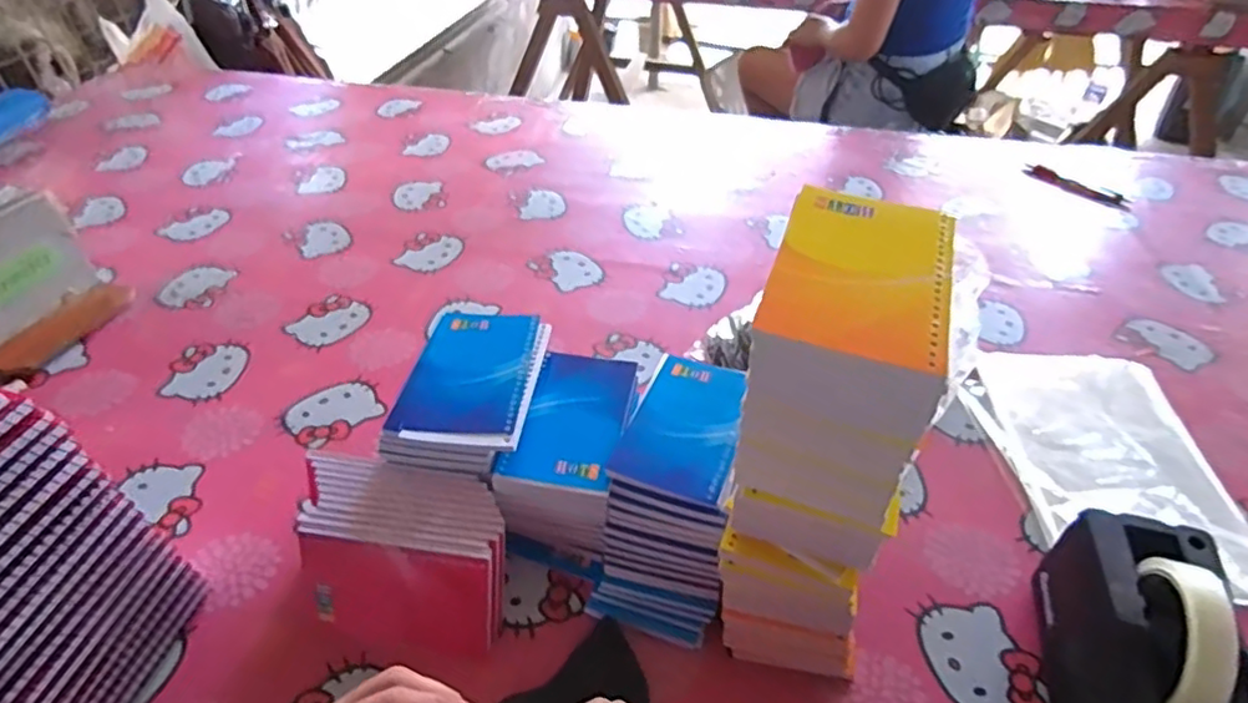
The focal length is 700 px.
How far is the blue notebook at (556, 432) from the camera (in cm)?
53.3
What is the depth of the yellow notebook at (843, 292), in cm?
33.3
